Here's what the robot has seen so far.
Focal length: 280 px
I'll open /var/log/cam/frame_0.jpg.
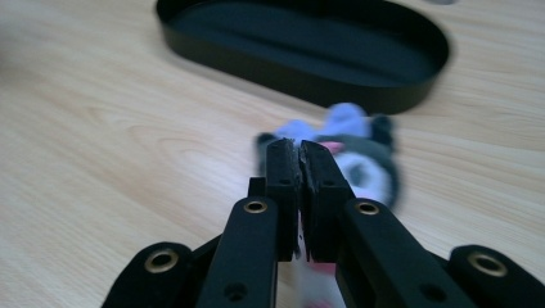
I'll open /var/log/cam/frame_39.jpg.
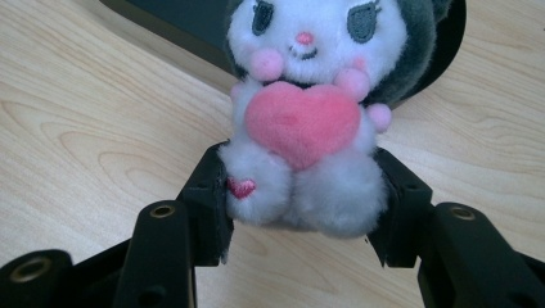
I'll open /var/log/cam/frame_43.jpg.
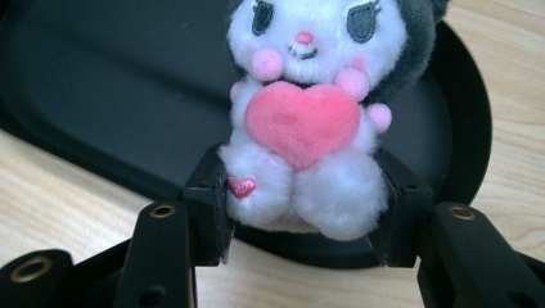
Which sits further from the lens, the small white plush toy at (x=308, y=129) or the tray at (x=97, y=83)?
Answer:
The tray.
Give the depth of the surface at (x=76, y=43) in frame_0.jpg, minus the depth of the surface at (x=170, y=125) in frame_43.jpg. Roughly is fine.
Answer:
0.13 m.
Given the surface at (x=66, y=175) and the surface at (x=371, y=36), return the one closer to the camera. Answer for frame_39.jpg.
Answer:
The surface at (x=371, y=36).
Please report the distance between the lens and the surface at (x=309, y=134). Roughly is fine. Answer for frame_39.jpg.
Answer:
0.06 m.
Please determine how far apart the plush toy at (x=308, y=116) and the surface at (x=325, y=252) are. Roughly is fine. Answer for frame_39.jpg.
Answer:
0.14 m.
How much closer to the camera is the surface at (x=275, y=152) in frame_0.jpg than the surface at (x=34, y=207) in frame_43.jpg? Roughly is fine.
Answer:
0.05 m.
